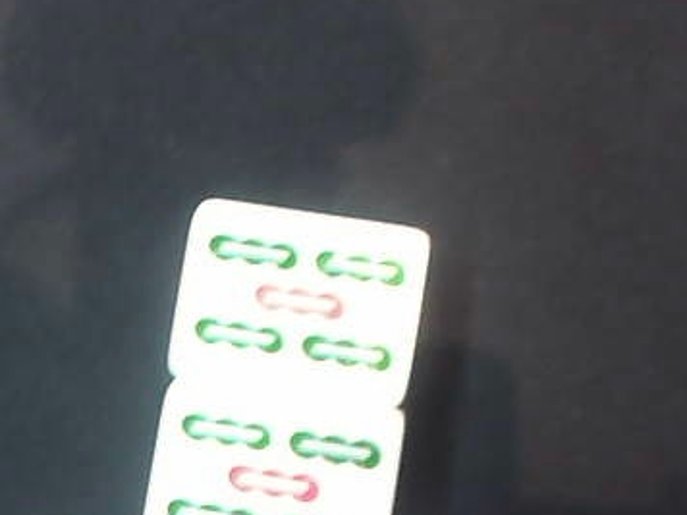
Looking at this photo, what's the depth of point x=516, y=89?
18.7 centimetres
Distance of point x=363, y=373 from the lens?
15.8 centimetres
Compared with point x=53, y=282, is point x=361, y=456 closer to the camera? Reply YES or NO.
YES
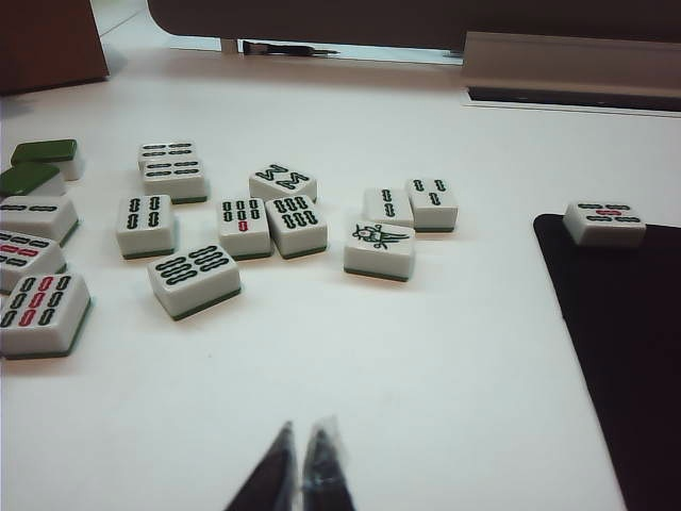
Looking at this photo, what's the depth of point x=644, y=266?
33.2 centimetres
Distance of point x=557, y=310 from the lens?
29.7 centimetres
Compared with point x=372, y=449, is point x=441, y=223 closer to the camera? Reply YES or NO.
NO
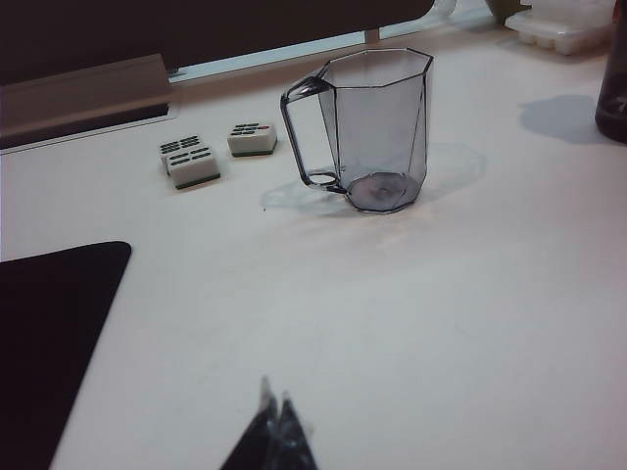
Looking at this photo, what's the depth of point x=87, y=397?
24.9 centimetres
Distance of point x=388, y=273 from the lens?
29.2 centimetres
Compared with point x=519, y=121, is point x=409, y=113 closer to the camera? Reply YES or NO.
YES
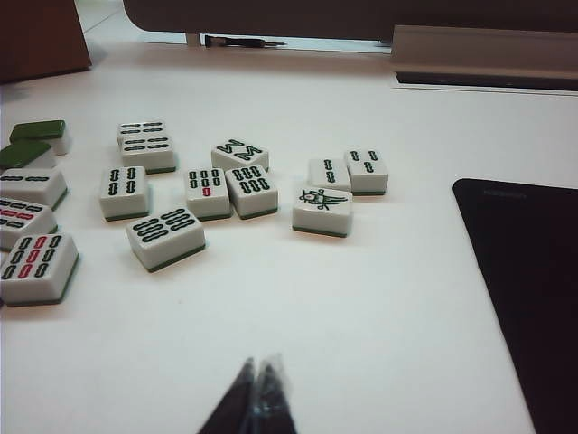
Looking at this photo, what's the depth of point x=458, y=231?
32.3 centimetres
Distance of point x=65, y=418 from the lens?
19.8 centimetres
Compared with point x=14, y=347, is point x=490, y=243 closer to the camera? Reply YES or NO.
NO
